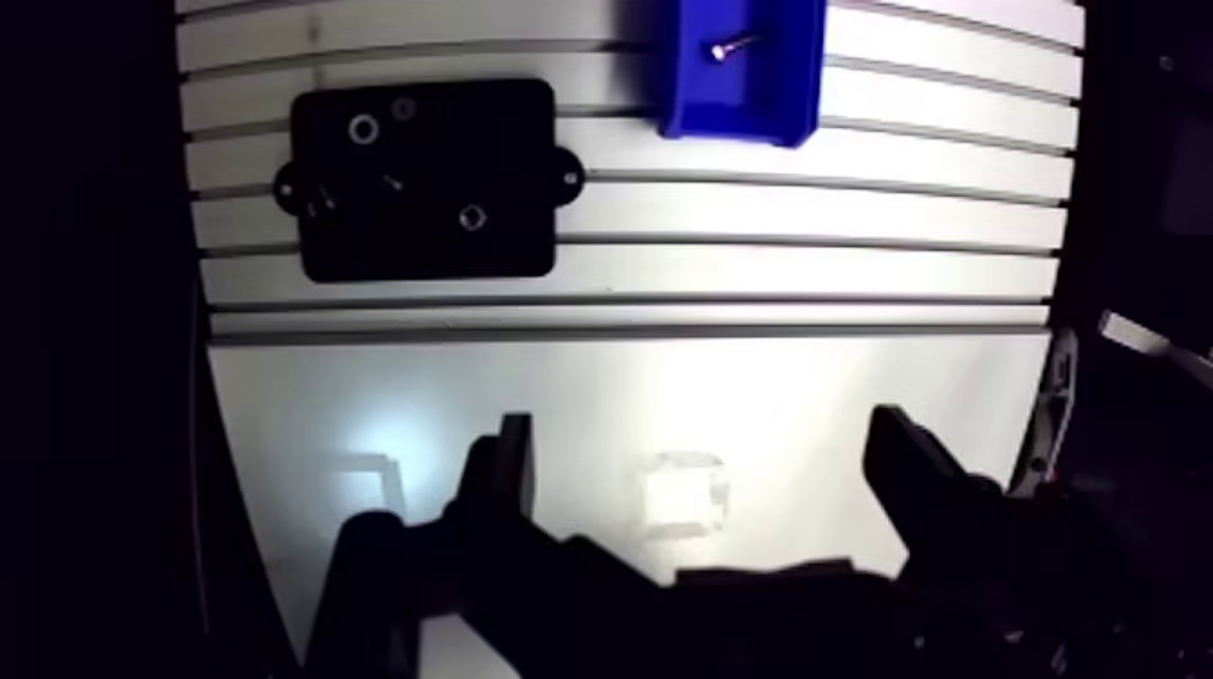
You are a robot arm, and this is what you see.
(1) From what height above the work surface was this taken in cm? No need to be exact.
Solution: The camera is at 53cm.
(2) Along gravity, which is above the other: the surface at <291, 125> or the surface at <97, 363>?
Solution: The surface at <97, 363> is higher.
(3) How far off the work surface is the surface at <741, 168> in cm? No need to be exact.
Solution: Its height is 0cm.
